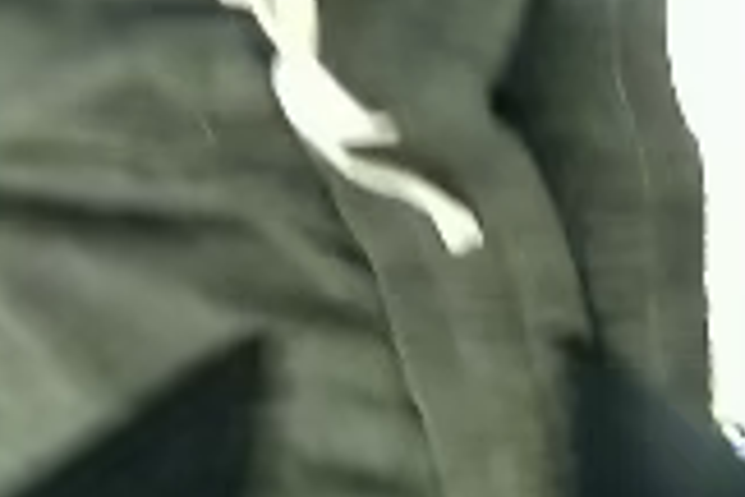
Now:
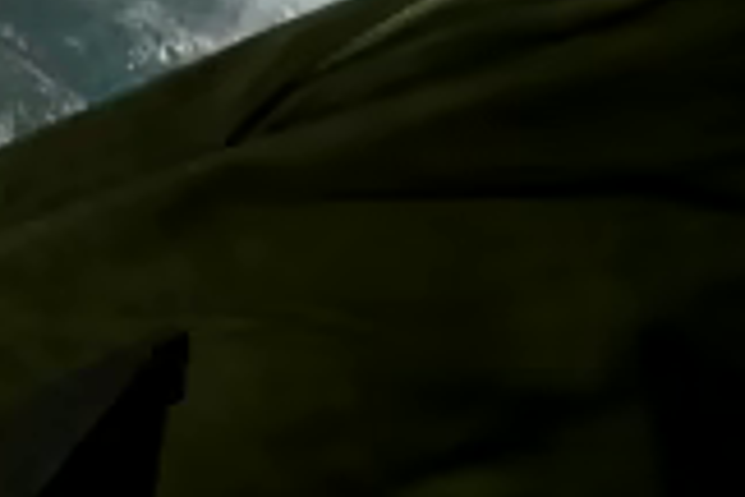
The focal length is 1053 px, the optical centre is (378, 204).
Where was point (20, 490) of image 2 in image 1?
on the gripper
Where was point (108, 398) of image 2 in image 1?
on the gripper
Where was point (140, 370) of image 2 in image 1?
on the gripper
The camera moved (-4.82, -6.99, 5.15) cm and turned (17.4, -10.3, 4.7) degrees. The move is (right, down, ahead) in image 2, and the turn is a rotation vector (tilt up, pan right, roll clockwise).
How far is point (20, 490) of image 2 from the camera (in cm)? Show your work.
In image 1: it moves with the camera, so can't triangulate
Depth by eye ≈ 11.2 cm
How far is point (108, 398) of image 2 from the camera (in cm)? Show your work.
In image 1: it moves with the camera, so can't triangulate
Depth by eye ≈ 13.6 cm
